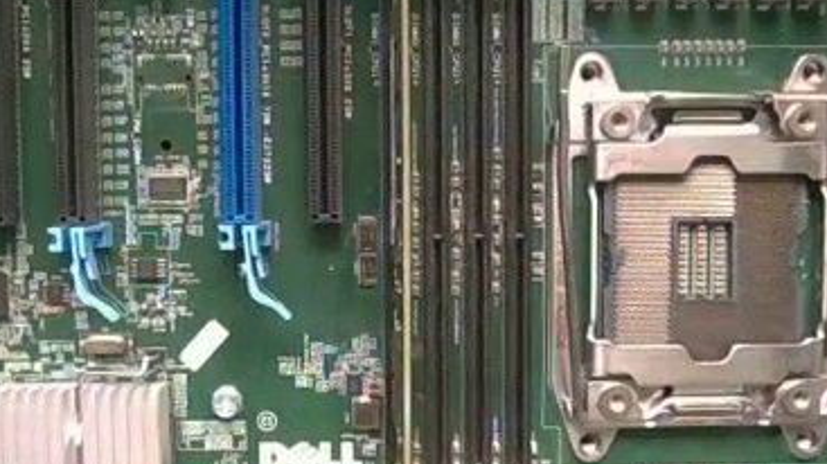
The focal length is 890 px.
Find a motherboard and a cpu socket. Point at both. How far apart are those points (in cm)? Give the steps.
Motherboard: pixel (546, 316), depth ≈ 22.5 cm
Cpu socket: pixel (701, 210), depth ≈ 22.3 cm
Gap in the image plane ≈ 4.7 cm
Depth gap = 22.5 - 22.3 = 0.2 cm
Total distance = √(gap in the image plane² + depth gap²) = √(4.7² + 0.2²) = 4.7 cm
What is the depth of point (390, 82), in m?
0.221
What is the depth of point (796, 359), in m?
0.222
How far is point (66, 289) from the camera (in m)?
0.227
